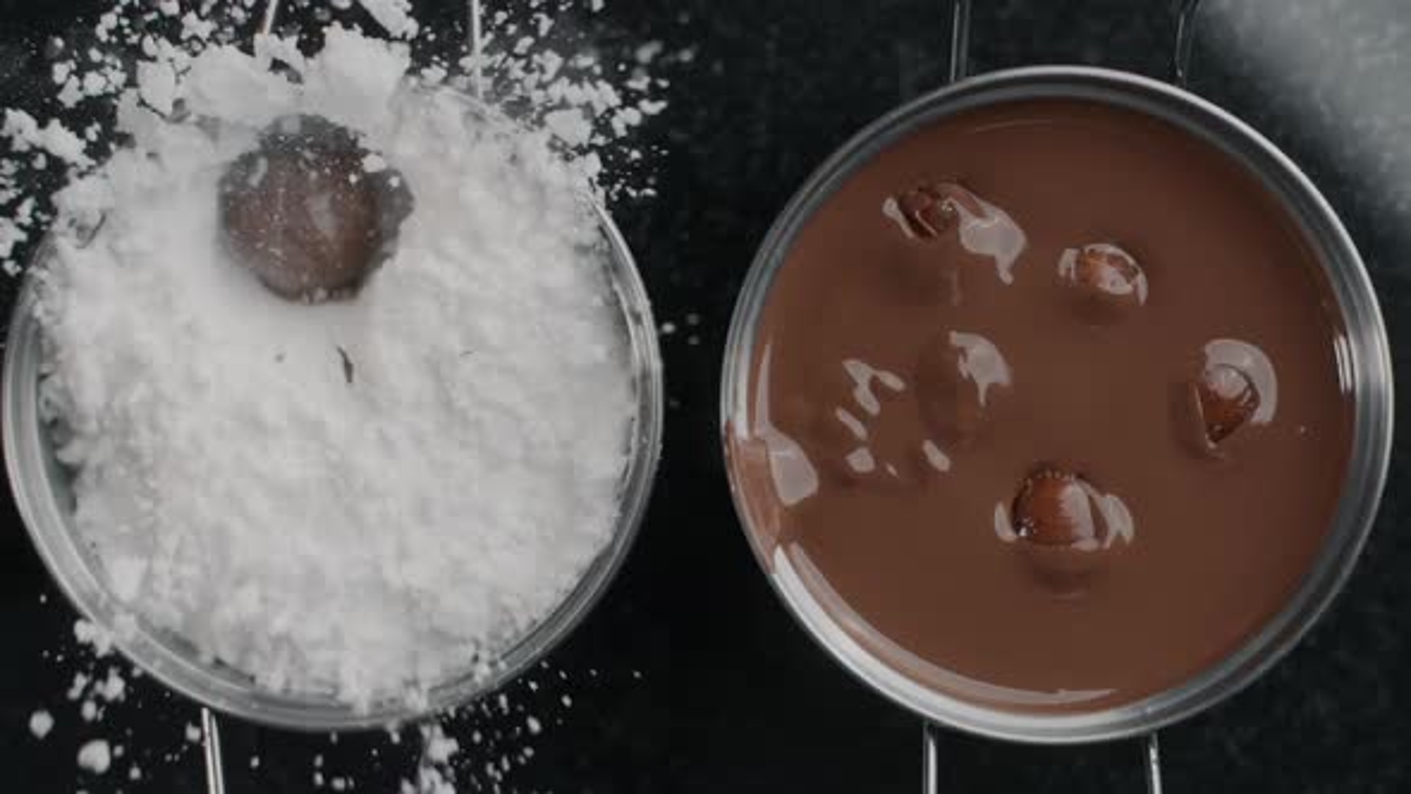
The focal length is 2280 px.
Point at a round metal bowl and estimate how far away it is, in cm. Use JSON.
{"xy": [1352, 359], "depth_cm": 38.8}
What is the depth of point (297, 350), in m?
0.41
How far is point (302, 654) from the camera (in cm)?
40.2
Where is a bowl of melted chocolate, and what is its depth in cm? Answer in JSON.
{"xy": [1058, 407], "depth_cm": 38.2}
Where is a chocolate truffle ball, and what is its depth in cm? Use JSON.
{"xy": [312, 209], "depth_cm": 40.4}
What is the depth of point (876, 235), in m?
0.39
